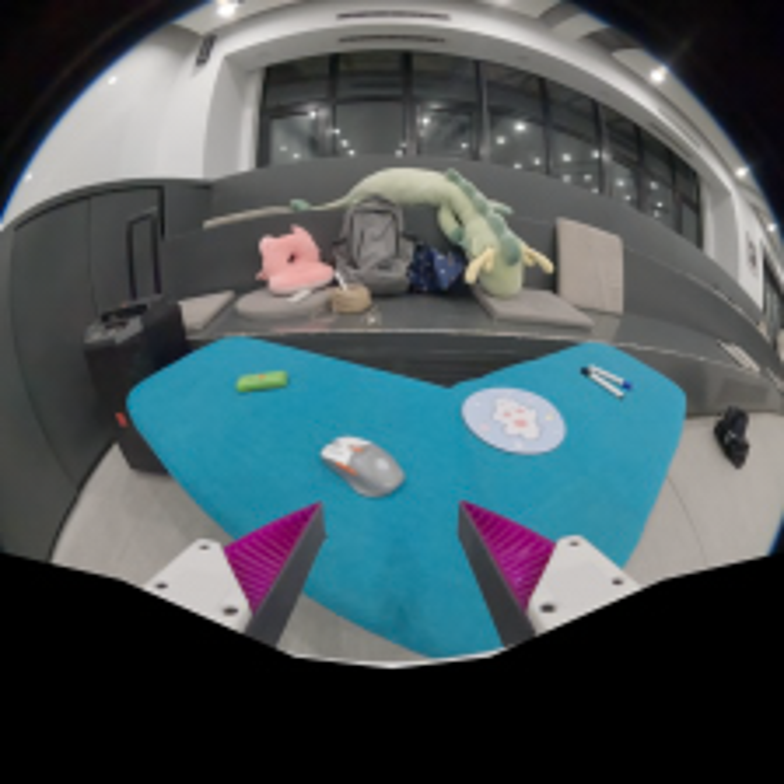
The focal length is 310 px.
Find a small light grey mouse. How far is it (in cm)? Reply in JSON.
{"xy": [365, 467], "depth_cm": 39.3}
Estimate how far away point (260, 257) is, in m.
1.294
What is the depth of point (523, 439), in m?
0.476
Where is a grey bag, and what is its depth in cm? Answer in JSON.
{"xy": [372, 250], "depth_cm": 116.7}
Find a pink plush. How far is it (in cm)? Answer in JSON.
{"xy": [288, 264], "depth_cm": 122.3}
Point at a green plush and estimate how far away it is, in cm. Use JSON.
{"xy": [470, 218], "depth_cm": 111.5}
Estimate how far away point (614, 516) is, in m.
0.323
